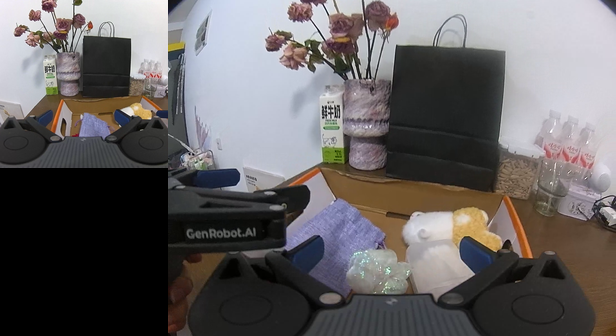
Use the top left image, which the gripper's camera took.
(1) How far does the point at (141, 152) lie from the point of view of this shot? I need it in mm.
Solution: 38 mm
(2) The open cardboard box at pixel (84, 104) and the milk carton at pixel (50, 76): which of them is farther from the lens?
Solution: the milk carton
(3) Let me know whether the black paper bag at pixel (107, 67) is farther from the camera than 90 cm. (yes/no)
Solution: no
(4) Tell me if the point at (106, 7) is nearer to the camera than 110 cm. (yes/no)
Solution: yes
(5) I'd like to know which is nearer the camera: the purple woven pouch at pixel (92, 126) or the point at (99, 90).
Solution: the purple woven pouch at pixel (92, 126)
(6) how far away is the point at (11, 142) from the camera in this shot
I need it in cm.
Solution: 4.2 cm
